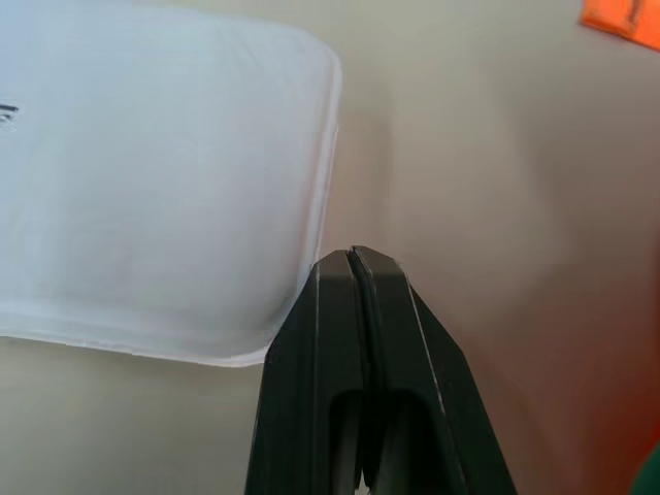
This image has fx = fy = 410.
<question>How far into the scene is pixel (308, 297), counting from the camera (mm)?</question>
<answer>Roughly 71 mm.</answer>
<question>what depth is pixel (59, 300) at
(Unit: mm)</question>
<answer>Roughly 91 mm.</answer>
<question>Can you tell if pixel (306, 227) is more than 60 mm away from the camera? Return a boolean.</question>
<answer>True</answer>
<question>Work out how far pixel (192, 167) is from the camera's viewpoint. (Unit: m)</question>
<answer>Roughly 0.107 m.</answer>
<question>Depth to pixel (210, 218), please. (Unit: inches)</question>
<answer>Roughly 4.0 in.</answer>
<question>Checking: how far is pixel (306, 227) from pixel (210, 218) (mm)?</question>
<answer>Roughly 24 mm.</answer>
